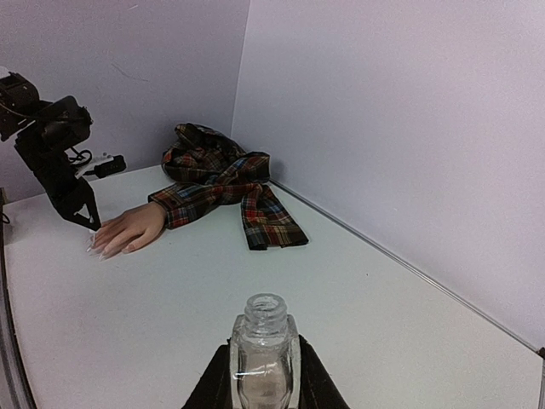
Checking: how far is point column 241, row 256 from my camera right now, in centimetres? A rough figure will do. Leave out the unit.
56
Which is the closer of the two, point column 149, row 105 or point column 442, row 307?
point column 442, row 307
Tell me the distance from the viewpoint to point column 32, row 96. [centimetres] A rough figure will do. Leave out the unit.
30
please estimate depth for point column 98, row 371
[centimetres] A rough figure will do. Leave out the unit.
30
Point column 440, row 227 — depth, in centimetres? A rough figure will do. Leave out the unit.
57
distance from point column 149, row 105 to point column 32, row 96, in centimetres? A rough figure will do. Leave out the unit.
46
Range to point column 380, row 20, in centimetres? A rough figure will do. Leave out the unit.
53
